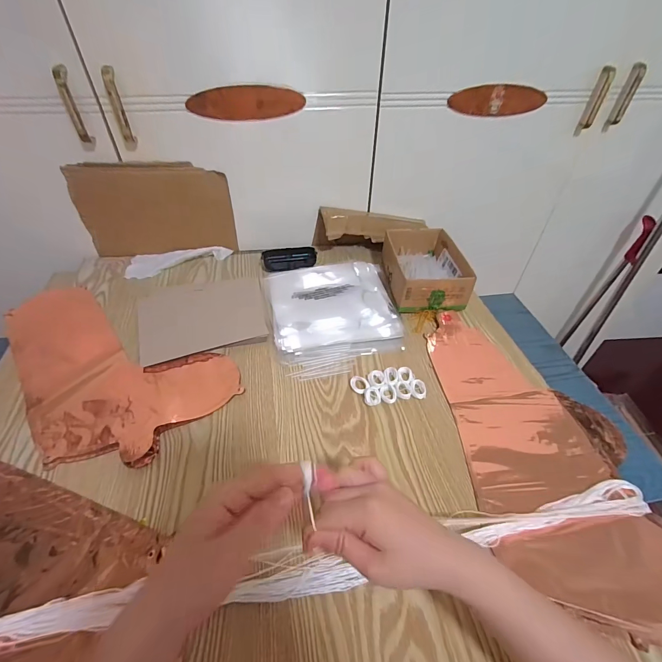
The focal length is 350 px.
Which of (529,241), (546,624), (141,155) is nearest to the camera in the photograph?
(546,624)

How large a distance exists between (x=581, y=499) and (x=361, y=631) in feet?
0.916

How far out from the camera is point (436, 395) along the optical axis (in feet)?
1.631

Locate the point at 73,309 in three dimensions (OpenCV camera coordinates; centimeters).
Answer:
(-50.3, -4.2, 68.1)

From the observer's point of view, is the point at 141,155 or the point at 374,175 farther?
the point at 374,175

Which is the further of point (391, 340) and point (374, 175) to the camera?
point (374, 175)

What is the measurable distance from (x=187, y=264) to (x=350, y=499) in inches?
24.50

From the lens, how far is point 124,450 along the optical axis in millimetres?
414

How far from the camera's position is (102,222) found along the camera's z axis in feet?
2.288

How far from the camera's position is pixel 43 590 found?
12.94 inches

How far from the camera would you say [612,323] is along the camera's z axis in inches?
88.16

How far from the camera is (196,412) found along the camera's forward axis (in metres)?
0.470

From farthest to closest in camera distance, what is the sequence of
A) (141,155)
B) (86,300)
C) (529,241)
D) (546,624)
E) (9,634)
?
(529,241) > (86,300) > (141,155) > (9,634) > (546,624)

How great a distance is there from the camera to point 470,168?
0.957m

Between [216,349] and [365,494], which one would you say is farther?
[216,349]

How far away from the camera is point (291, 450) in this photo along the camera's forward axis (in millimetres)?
434

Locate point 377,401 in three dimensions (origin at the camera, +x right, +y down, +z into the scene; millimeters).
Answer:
(66, 98, 487)

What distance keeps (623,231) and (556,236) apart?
164mm

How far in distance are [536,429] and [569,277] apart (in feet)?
2.792

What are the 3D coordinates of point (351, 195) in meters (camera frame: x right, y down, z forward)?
(0.045, -0.292, 0.753)

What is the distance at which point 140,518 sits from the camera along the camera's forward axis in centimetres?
37.5

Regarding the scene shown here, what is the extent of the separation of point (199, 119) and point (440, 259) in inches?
20.11

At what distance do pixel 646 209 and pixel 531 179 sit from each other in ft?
1.016
